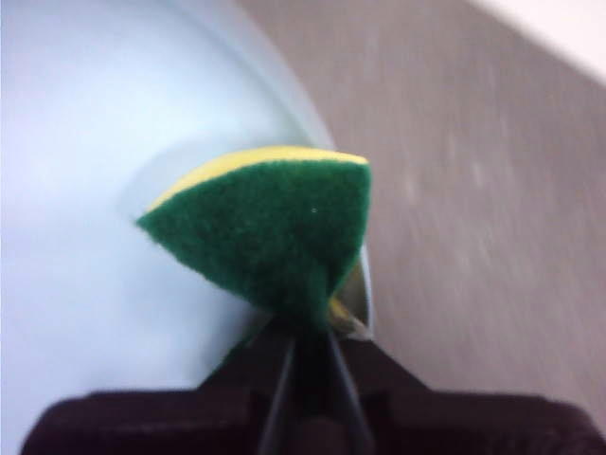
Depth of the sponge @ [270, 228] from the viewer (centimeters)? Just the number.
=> 11
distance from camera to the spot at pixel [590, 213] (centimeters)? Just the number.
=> 46
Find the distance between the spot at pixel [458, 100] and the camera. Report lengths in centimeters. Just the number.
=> 48
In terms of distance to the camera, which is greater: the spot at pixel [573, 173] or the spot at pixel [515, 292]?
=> spot at pixel [573, 173]
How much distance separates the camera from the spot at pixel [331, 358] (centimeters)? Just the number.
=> 10
